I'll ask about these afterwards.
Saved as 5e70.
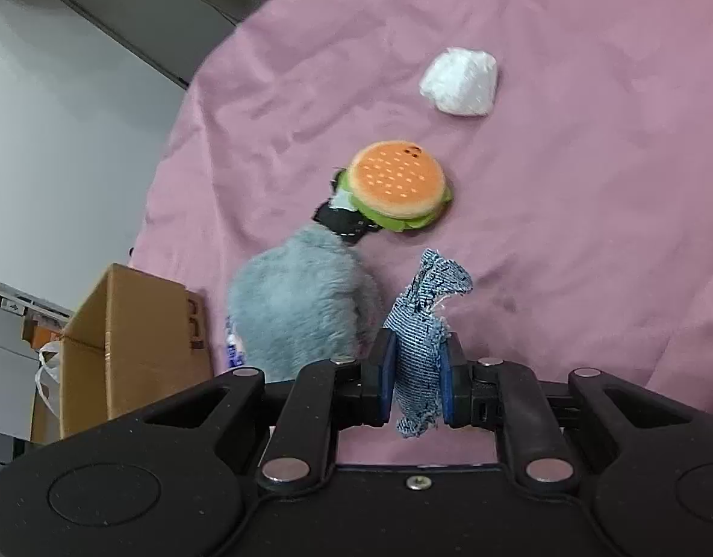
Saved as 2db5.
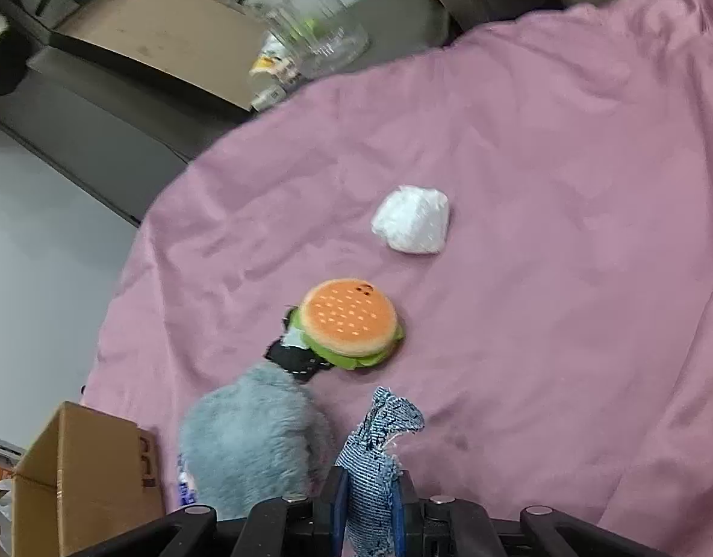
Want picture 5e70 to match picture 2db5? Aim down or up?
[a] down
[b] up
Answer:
[b] up
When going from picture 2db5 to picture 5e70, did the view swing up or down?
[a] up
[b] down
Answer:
[b] down
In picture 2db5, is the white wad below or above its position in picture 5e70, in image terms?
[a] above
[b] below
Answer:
[b] below
